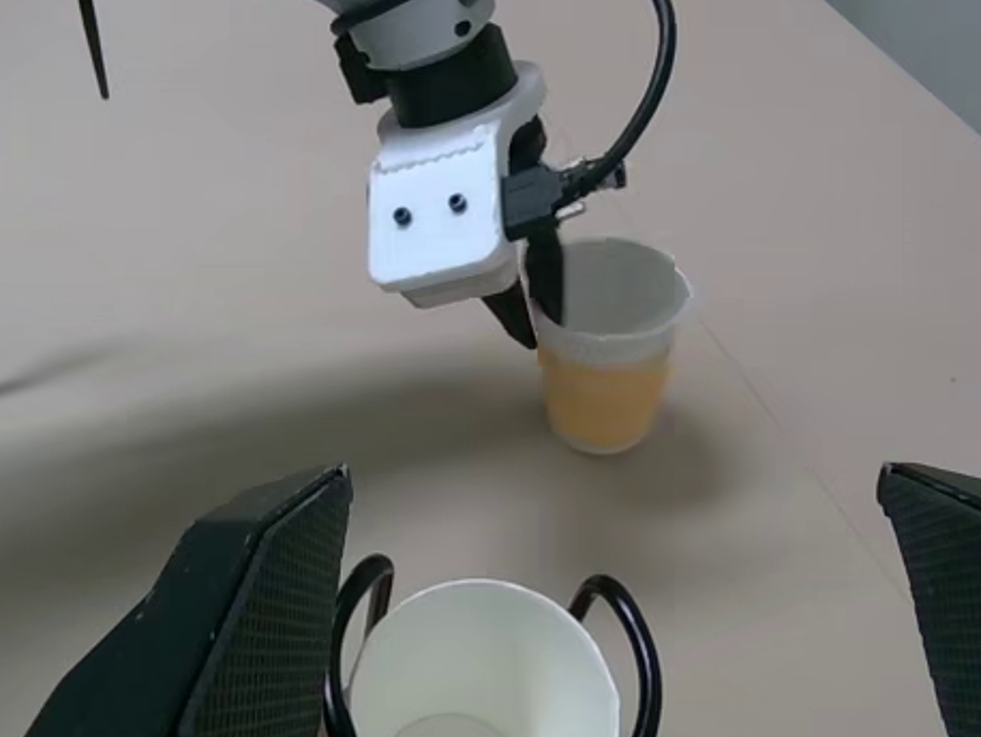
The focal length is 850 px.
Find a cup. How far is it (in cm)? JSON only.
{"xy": [607, 348], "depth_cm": 36.6}
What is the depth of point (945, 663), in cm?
8.9
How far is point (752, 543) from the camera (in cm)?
41.3
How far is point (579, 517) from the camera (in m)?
0.402
